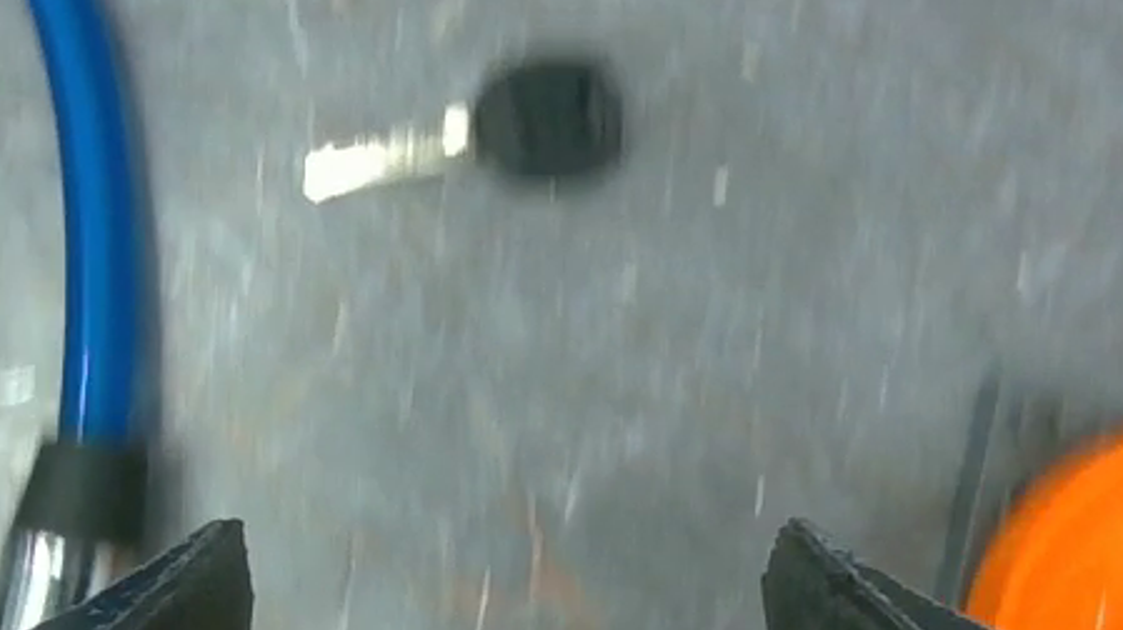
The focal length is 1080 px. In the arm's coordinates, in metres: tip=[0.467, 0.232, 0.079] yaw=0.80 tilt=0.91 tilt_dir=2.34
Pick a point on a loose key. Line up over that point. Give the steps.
Loose key: at (503, 128)
Where the gripper would land: (500, 510)
Gap right in the picture ≈ 0.001 m
Gap up in the picture ≈ 0.076 m
Picture right, in the arm's axes = (cos(yaw), sin(yaw)) = (cos(0.80), sin(0.80)) = (0.697, 0.717)
Picture up, in the arm's axes = (-sin(yaw), cos(yaw)) = (-0.717, 0.697)
Move = gap right × picture right + gap up × picture up = 0.001 × (0.697, 0.717) + 0.076 × (-0.717, 0.697) = (-0.054, 0.054) m
New position = tip + move = (0.467, 0.232) + (-0.054, 0.054) = (0.413, 0.286) m
Length of the move = √((-0.054)² + 0.054²) = 0.076 m
Lined up to begin with (within 0.02 m)? 0.076 ≥ 0.02, so no
